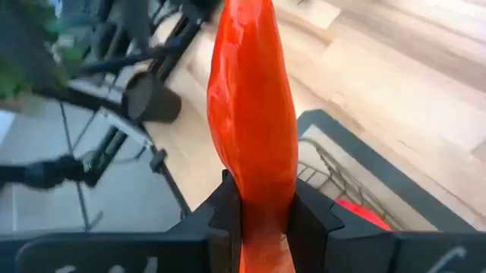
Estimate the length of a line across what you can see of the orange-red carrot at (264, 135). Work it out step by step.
True span ≈ 2.9 cm
Edges: (214, 144), (296, 130)
Span in pixels = √((296 − 214)² + (144 − 130)²) = 83 px
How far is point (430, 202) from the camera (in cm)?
29.1
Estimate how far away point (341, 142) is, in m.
0.36
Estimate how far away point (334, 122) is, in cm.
37.7
